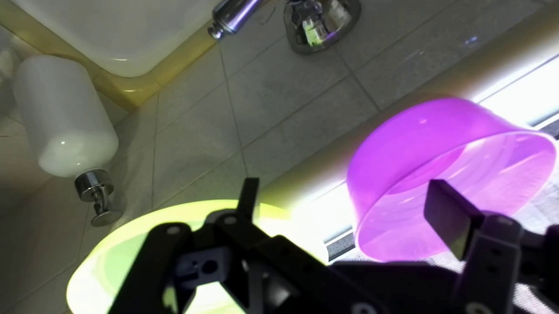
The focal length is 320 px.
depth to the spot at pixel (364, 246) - 19.5 centimeters
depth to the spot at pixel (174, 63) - 42.3 centimeters
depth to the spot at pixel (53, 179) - 48.9 centimeters
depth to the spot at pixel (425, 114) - 17.3 centimeters
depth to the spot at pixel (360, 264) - 9.7 centimeters
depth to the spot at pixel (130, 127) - 42.5 centimeters
